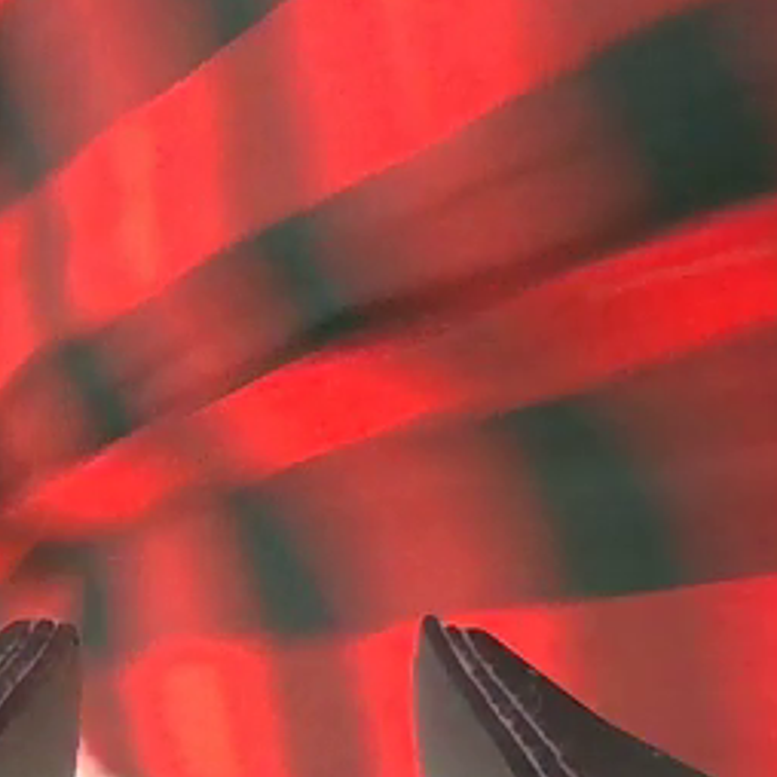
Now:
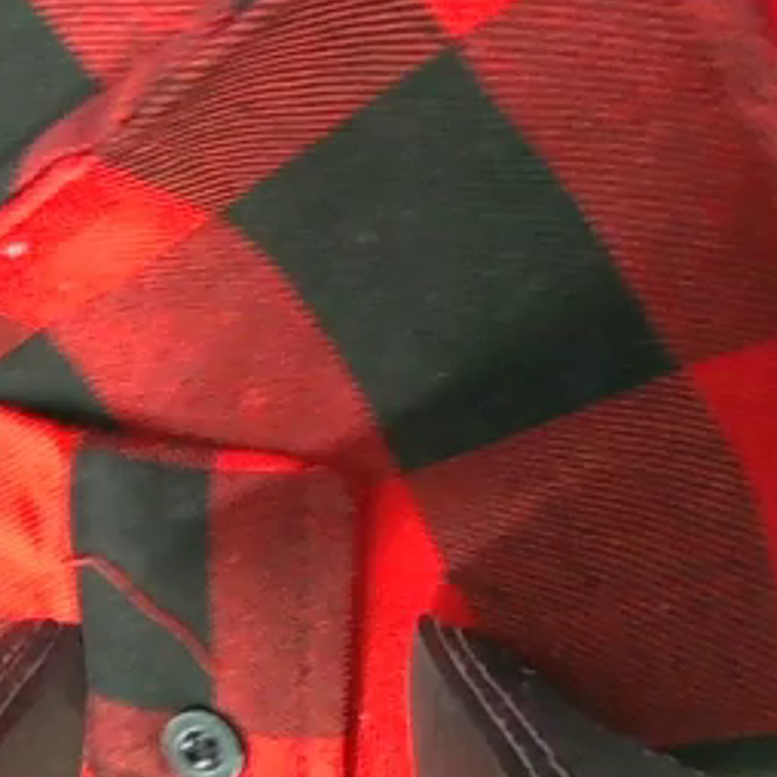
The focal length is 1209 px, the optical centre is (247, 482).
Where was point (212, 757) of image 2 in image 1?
out of view
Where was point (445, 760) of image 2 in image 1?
on the gripper
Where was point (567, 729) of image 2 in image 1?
on the gripper
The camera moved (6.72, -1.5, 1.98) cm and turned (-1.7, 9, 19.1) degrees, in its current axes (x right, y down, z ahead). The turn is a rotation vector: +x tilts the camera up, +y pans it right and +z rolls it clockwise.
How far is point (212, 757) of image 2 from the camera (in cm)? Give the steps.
Match in image 1: out of view, so can't triangulate
Estimated depth ≈ 16.5 cm
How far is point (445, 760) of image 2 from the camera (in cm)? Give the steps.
Match in image 1: it moves with the camera, so can't triangulate
Estimated depth ≈ 12.7 cm
